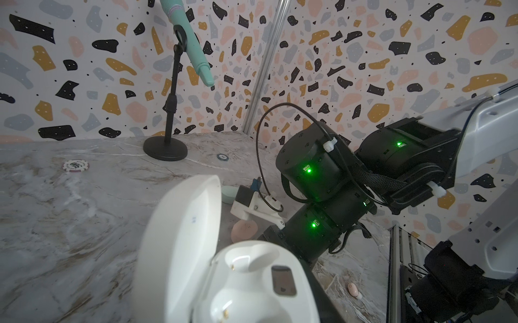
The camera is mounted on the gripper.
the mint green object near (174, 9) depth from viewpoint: 0.373 m
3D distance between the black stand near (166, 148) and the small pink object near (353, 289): 0.540 m
